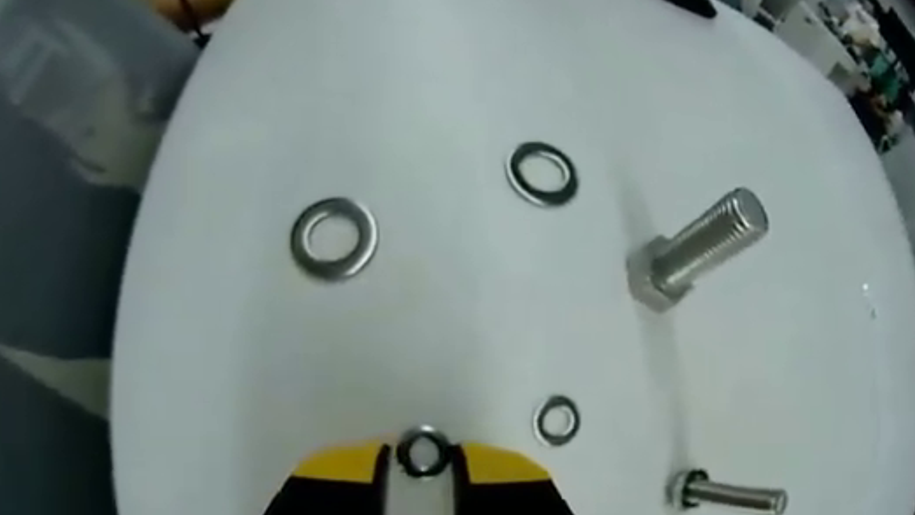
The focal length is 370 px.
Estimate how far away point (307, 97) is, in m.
0.177
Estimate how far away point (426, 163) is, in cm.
16.0
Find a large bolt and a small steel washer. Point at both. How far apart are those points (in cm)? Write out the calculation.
Large bolt: at (663, 270), depth ≈ 12.4 cm
Small steel washer: at (345, 267), depth ≈ 14.4 cm
Difference across the image ≈ 12.8 cm
Depth difference = 14.4 - 12.4 = 2.0 cm
Total distance = √(difference across the image² + depth difference²) = √(12.8² + 2.0²) = 13.0 cm
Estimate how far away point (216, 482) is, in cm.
11.7
